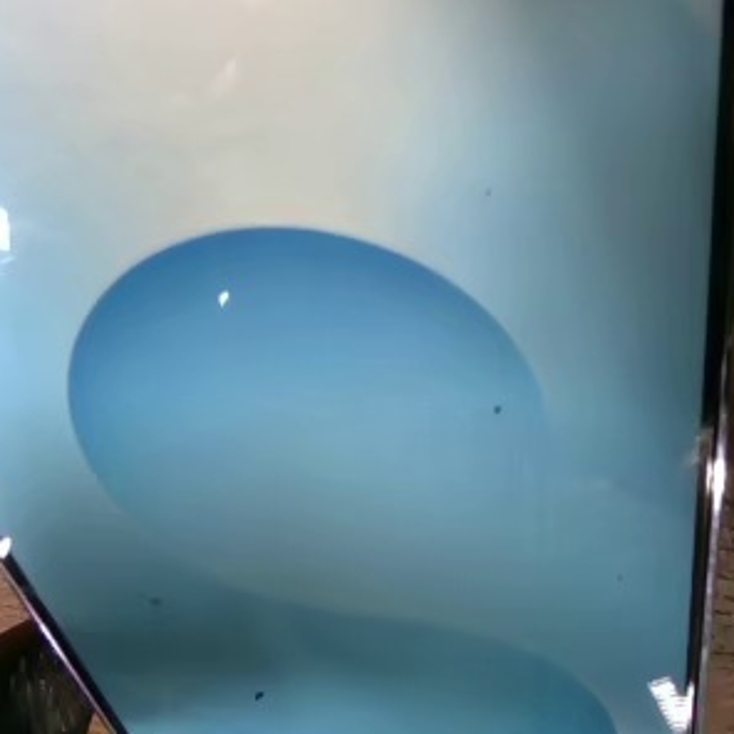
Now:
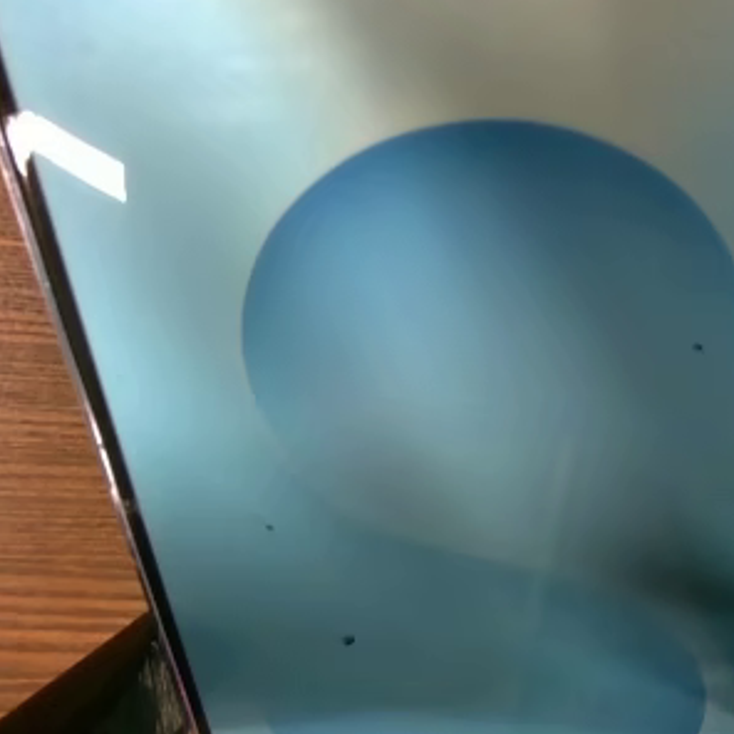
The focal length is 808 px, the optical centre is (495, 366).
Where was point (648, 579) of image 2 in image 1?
moved
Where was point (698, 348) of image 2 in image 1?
moved
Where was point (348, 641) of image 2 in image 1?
moved
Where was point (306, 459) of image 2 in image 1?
moved
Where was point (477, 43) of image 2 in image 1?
out of view
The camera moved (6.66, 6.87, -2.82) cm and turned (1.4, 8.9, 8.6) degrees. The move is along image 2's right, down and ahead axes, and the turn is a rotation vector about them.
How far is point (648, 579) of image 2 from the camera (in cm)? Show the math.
In image 1: it moved, so can't triangulate
Depth by eye ≈ 7.4 cm
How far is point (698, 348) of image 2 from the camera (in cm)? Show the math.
In image 1: it moved, so can't triangulate
Depth by eye ≈ 6.5 cm
